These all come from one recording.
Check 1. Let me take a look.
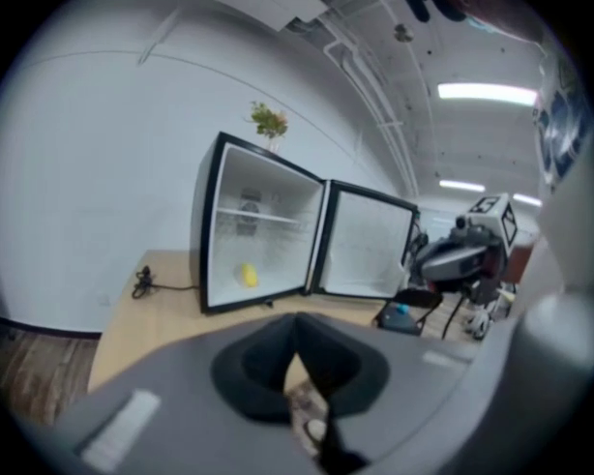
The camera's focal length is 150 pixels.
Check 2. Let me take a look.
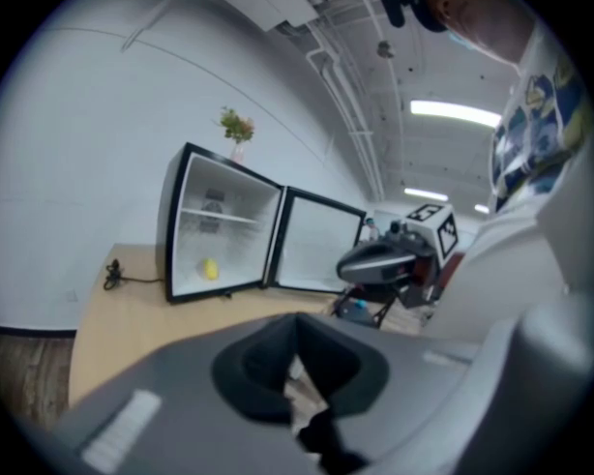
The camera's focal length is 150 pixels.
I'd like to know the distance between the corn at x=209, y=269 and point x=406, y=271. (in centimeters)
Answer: 58.3 centimetres
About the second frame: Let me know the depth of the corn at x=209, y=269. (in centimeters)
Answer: 49.3 centimetres
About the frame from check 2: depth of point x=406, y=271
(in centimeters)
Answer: 16.9 centimetres
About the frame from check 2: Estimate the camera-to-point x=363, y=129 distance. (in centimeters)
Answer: 178.6 centimetres
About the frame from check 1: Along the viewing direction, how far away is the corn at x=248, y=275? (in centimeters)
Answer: 47.8 centimetres
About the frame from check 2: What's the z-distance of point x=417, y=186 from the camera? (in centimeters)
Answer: 353.7 centimetres
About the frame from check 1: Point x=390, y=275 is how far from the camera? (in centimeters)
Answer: 55.7 centimetres
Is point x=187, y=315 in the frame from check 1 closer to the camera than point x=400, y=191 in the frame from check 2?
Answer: yes
